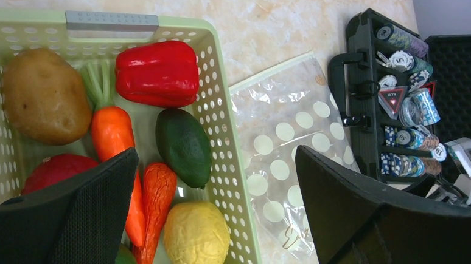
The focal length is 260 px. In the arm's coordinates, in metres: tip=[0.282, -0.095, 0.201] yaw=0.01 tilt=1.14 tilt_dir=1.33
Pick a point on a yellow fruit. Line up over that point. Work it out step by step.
Yellow fruit: pixel (196, 233)
Going straight down, the gripper lands at: (149, 162)
Gap right in the image ≈ 0.041 m
Gap up in the image ≈ -0.069 m
Image right, in the arm's axes = (cos(yaw), sin(yaw)) = (cos(0.01), sin(0.01)) = (1.000, 0.010)
Image up, in the arm's axes = (-sin(yaw), cos(yaw)) = (-0.010, 1.000)
Move = gap right × image right + gap up × image up = 0.041 × (1.000, 0.010) + (-0.069) × (-0.010, 1.000) = (0.042, -0.069) m
Target = tip + move = (0.282, -0.095) + (0.042, -0.069) = (0.324, -0.164) m
Length of the move = √(0.042² + (-0.069)²) = 0.081 m
Lined up to begin with (within 0.02 m)? 0.081 ≥ 0.02, so no
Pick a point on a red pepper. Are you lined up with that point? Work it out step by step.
Red pepper: pixel (157, 67)
Going straight down, the gripper lands at: (149, 162)
Gap right in the image ≈ -0.006 m, ignoring height (the point only appears right of the landing spot because of the viewpoint)
Gap up in the image ≈ 0.095 m
Image right, in the arm's axes = (cos(yaw), sin(yaw)) = (cos(0.01), sin(0.01)) = (1.000, 0.010)
Image up, in the arm's axes = (-sin(yaw), cos(yaw)) = (-0.010, 1.000)
Move = gap right × image right + gap up × image up = -0.006 × (1.000, 0.010) + 0.095 × (-0.010, 1.000) = (-0.007, 0.095) m
Target = tip + move = (0.282, -0.095) + (-0.007, 0.095) = (0.275, 0.000) m
Length of the move = √((-0.007)² + 0.095²) = 0.095 m
Lined up (within 0.02 m)? 0.095 ≥ 0.02, so no
